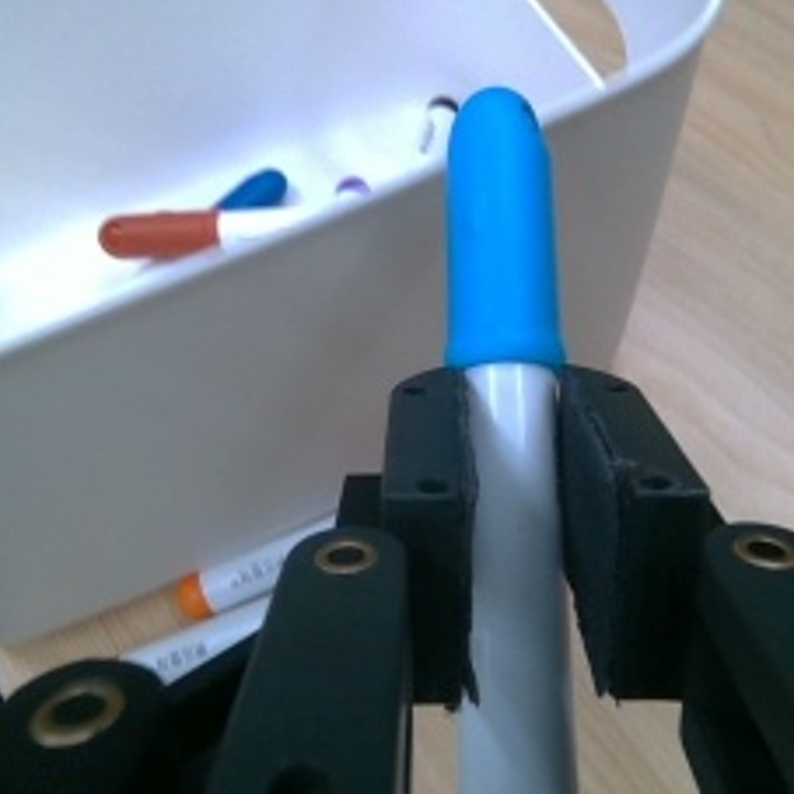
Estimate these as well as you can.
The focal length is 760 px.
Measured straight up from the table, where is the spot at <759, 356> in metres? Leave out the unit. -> 0.000
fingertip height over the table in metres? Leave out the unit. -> 0.140
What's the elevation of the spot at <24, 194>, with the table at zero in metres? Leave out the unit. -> 0.032
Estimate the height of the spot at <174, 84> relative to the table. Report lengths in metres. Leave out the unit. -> 0.050
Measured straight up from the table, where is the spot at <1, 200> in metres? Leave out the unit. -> 0.033
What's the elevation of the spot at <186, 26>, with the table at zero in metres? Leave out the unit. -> 0.068
